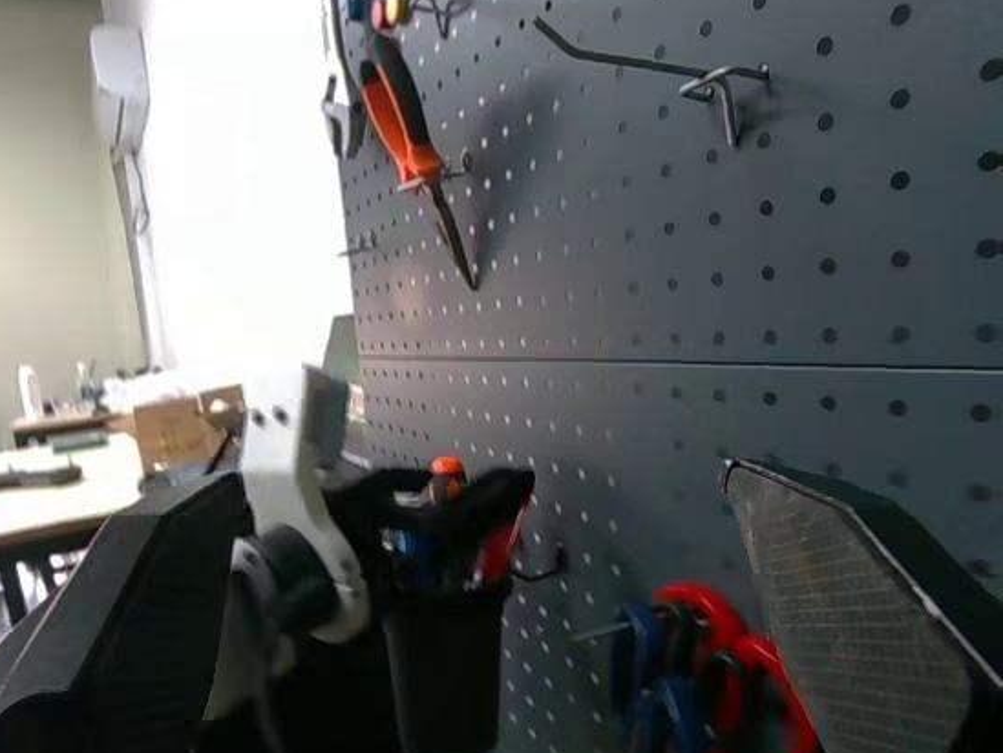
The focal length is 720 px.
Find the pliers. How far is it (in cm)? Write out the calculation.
Location: (391, 99)
Opposite edges: (369, 41), (464, 279)
Apparent size = √((464 - 369)² + (279 - 41)²) = 256 px
True size ≈ 15.2 cm
Distance = focal length × true size / apparent size = 720 × 15.2 / 256 = 42.8 cm
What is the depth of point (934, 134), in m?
0.209
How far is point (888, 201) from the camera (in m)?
0.224
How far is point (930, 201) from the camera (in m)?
0.213
